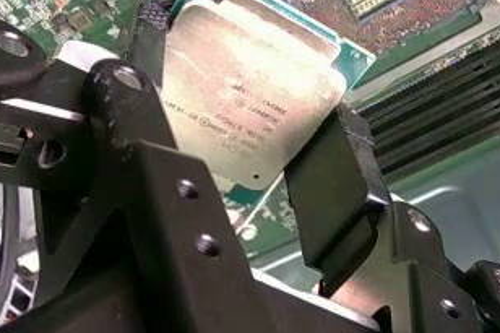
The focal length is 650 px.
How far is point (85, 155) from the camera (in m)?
0.12
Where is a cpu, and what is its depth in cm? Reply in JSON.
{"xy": [249, 85], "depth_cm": 15.4}
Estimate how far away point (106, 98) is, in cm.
11.4
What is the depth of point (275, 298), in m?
0.09
